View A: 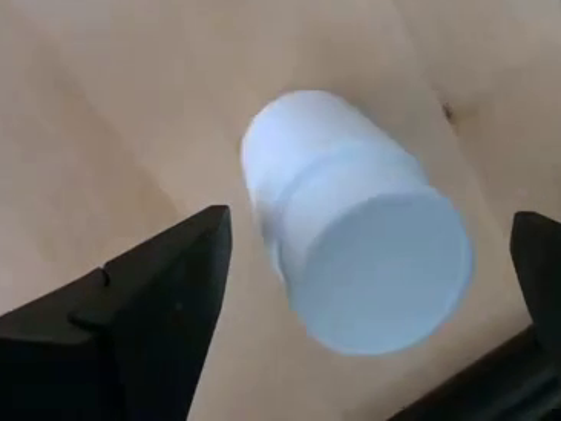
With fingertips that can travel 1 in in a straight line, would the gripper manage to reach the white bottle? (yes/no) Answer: Yes.
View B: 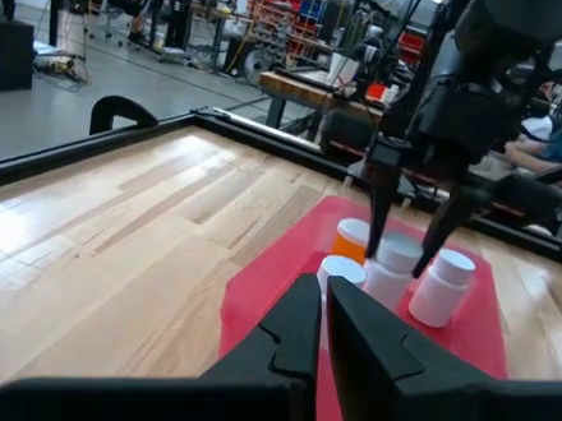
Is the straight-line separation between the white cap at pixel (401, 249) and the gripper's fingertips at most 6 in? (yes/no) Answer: No.
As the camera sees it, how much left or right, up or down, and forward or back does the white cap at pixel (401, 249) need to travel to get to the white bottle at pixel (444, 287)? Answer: 2.2 in right, then 1.5 in down, then 2.2 in forward.
